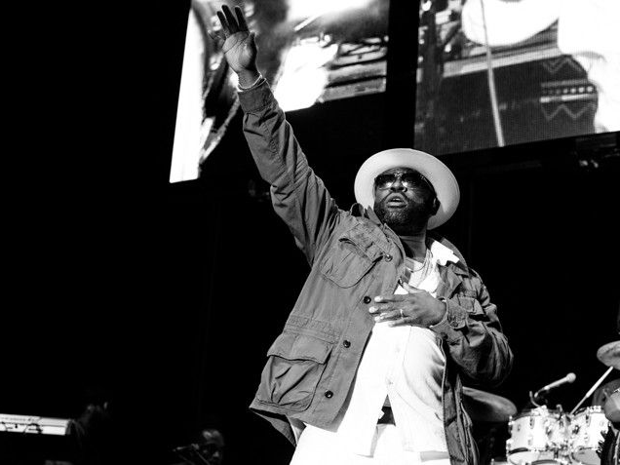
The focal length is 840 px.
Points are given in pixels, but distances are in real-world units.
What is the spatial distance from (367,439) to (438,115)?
142 inches

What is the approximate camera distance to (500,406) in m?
4.99

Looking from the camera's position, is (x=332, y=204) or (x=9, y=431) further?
(x=9, y=431)

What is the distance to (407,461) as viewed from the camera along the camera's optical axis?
2315mm

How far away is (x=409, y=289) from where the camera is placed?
2.40 meters

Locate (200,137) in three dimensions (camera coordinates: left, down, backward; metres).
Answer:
(0.84, -0.73, -6.49)

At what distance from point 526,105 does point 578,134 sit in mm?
378

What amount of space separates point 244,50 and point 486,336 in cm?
114

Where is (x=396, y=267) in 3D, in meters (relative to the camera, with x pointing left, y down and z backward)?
(-0.27, 0.11, -2.60)

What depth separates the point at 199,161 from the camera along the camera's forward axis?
6476 mm

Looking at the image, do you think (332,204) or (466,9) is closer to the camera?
(332,204)

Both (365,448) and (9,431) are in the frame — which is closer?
(365,448)

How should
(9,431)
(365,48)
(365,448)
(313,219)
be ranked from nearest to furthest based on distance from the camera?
(365,448), (313,219), (9,431), (365,48)

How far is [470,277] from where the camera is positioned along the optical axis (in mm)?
2791

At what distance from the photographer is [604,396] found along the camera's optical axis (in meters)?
5.31

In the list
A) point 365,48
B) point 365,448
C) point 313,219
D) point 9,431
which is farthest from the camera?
point 365,48

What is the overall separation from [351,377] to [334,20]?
13.7 feet

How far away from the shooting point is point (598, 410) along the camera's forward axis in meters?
5.13

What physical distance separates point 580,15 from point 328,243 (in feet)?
10.6

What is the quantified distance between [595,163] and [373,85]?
1.57 meters

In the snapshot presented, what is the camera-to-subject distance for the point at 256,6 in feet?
21.1

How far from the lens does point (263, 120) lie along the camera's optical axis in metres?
2.62

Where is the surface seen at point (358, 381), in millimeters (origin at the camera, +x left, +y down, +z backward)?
(-138, 426, -2408)
